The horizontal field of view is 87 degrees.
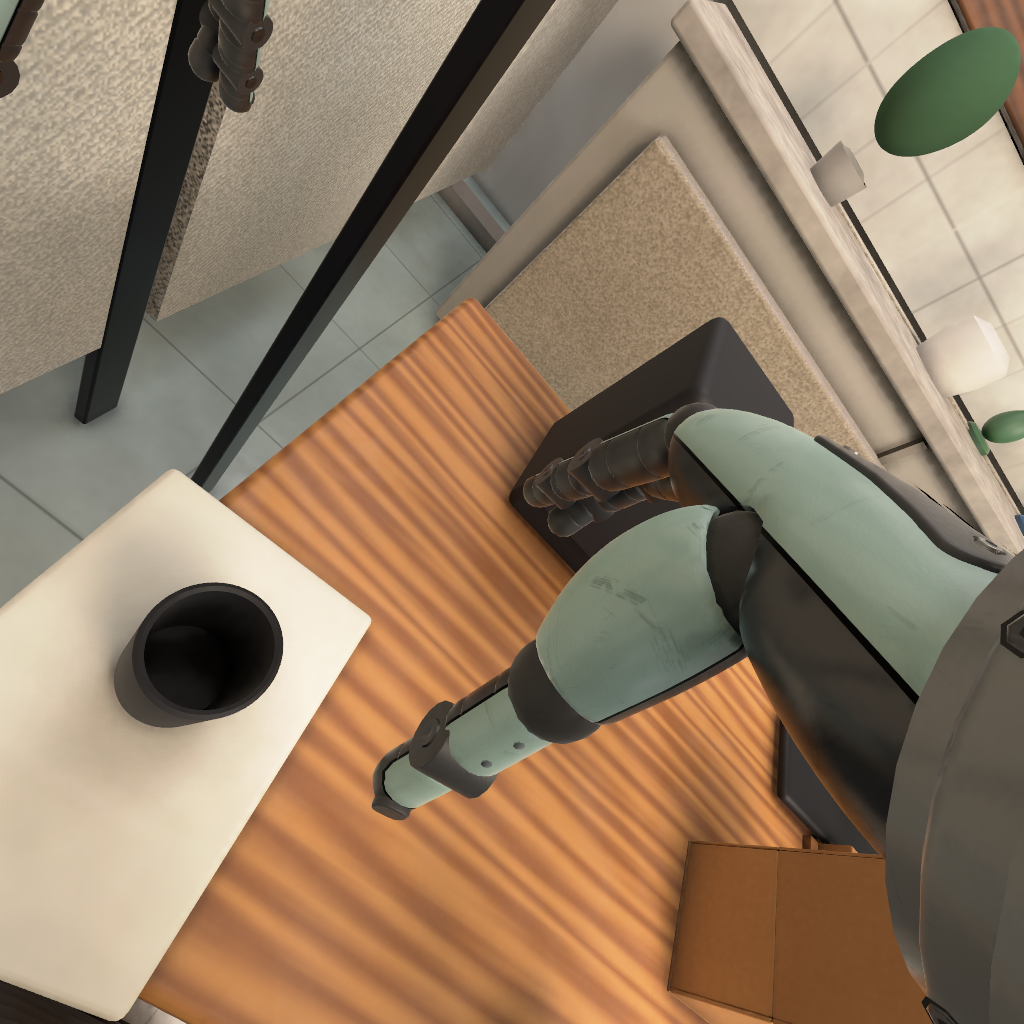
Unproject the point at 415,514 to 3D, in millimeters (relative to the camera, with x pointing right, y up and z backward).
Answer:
(-81, -2, -448)

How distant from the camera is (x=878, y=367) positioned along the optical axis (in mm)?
1253

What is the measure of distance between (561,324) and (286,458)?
1.145 meters

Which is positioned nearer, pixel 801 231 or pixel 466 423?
pixel 466 423

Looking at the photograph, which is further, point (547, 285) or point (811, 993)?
point (547, 285)

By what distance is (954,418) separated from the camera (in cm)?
140.4

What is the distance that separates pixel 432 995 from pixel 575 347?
1.340m

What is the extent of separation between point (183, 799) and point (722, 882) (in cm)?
44.6

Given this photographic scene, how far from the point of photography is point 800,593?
62 millimetres

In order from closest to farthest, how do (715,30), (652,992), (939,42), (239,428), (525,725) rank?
(525,725)
(652,992)
(239,428)
(715,30)
(939,42)

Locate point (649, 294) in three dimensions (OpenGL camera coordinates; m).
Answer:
(0.326, 0.516, -1.268)

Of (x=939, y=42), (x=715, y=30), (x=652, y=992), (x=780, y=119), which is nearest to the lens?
(x=652, y=992)

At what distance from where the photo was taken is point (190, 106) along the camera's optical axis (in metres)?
0.544

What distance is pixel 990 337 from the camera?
4.173ft

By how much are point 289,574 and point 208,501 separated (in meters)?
0.066

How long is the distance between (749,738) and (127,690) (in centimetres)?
66.0

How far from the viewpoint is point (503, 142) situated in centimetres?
163.6

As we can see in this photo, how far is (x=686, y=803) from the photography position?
0.542 meters

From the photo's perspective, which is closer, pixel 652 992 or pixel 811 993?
pixel 811 993

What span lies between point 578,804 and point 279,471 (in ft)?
1.187

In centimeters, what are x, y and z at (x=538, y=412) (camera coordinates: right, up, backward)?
(3.0, 11.4, -61.3)

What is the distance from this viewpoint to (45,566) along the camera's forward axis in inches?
33.77

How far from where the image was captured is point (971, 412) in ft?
6.227
